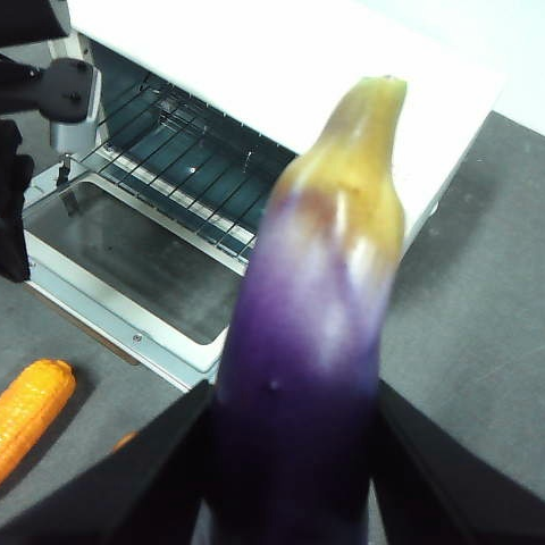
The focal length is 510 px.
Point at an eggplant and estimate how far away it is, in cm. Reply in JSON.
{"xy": [307, 341], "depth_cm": 8.5}
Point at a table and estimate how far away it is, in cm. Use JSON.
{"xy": [504, 295], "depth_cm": 58.6}
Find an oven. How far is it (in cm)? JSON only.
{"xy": [288, 68], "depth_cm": 42.0}
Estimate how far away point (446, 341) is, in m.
0.543
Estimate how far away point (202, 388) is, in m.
0.112
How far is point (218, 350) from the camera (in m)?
0.452
